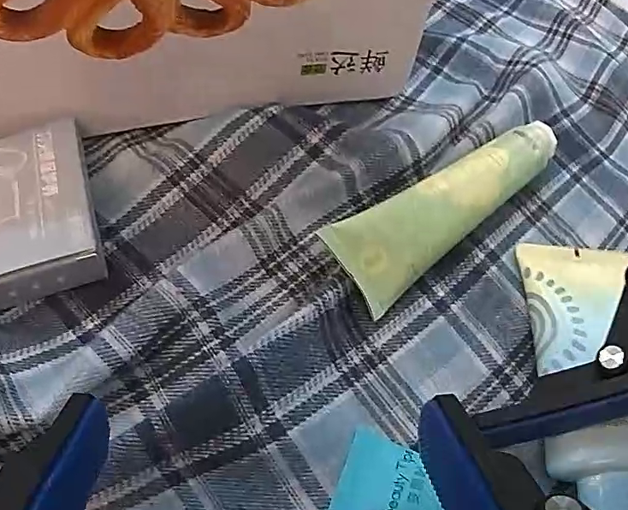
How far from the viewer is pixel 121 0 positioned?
148 millimetres

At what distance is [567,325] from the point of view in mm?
162

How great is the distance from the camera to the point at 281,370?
0.145 metres

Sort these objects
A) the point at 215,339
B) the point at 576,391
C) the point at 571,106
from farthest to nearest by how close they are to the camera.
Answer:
the point at 571,106 > the point at 215,339 > the point at 576,391

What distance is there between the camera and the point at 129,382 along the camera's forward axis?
0.139 metres

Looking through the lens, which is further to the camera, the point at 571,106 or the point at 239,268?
the point at 571,106

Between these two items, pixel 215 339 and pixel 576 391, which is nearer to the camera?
pixel 576 391

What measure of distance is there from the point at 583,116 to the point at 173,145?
0.677 feet

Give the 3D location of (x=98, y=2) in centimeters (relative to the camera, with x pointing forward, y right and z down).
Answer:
(14.6, -6.8, -8.2)

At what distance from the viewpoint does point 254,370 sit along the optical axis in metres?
0.143

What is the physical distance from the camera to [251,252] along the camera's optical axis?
170 mm

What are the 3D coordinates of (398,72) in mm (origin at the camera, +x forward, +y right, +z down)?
(213, 37, -77)

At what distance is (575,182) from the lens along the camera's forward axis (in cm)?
21.9

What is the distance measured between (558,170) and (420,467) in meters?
0.153

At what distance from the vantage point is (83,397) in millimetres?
106

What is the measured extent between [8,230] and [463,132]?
0.589 feet

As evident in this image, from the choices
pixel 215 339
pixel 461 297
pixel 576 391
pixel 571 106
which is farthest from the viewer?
pixel 571 106

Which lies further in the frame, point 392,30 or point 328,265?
point 392,30

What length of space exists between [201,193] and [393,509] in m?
0.123

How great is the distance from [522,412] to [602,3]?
1.168ft

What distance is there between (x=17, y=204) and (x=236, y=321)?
0.273 feet

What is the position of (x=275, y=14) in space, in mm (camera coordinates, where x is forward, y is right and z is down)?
(173, -12, -85)

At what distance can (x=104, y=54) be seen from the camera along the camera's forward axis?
16.4 centimetres
